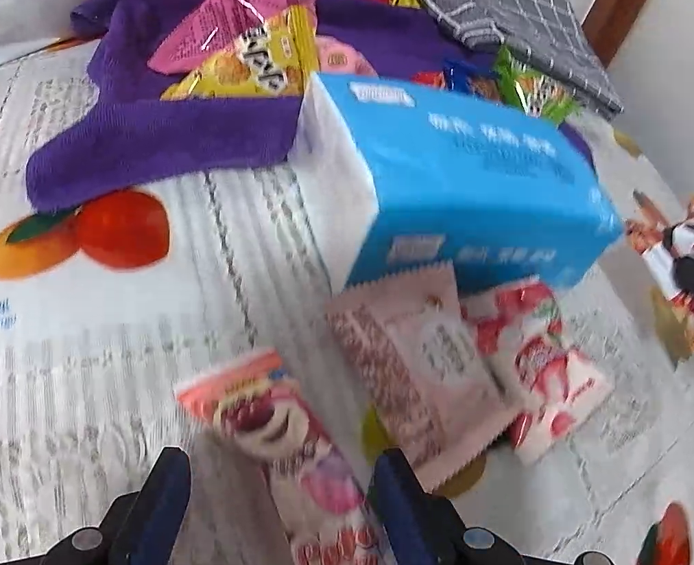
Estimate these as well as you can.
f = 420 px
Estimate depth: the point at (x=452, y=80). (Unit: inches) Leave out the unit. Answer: 10.1
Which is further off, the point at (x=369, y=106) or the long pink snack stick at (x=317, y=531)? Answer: point at (x=369, y=106)
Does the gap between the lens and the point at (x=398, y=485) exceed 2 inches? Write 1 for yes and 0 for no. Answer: 1
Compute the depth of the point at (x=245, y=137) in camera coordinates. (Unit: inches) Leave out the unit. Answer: 7.4
